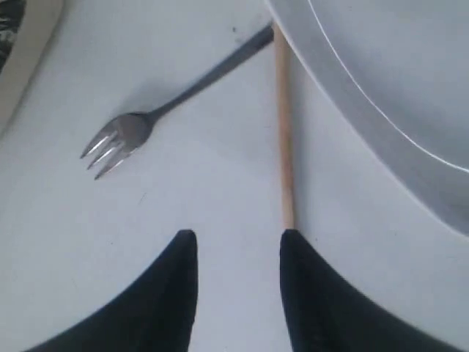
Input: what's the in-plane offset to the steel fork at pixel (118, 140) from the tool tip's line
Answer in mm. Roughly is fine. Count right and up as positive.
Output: [-72, +5]
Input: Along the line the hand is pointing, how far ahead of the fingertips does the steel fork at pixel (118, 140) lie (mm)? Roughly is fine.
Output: 111
